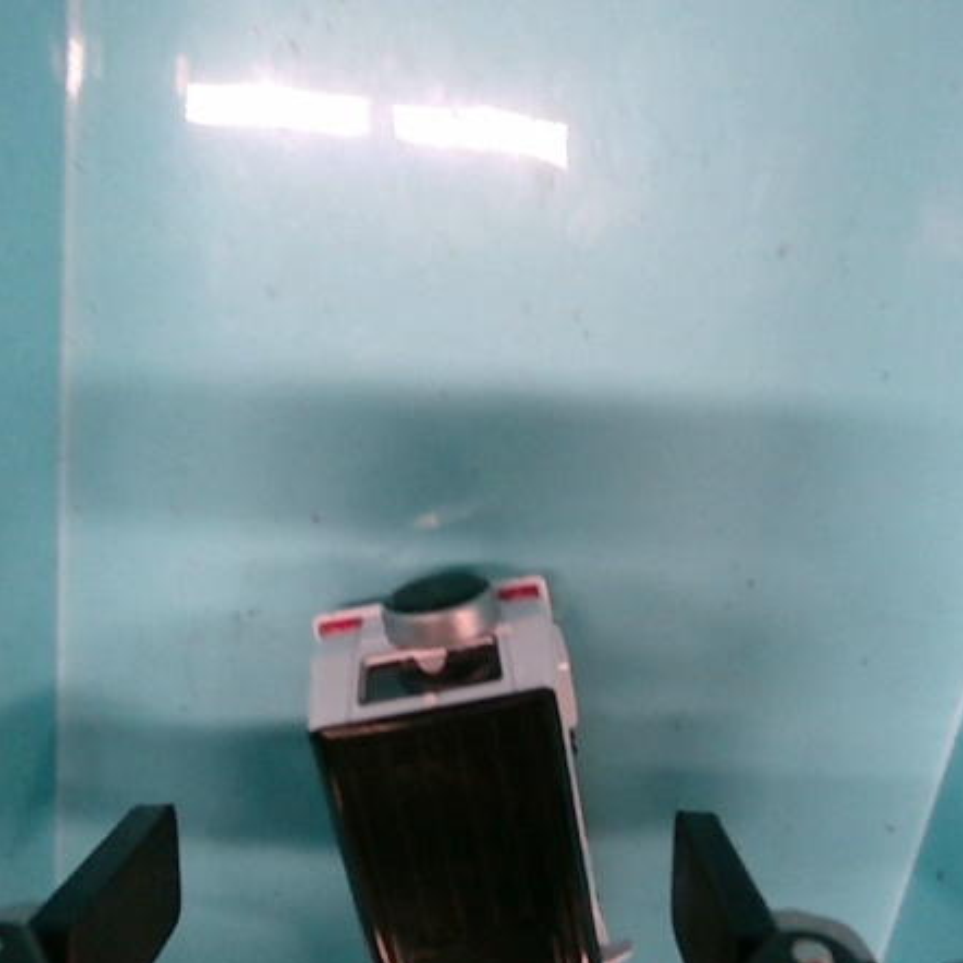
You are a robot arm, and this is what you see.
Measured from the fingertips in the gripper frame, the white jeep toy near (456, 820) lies 0.5cm to the right, 0.9cm up and 1.3cm back.
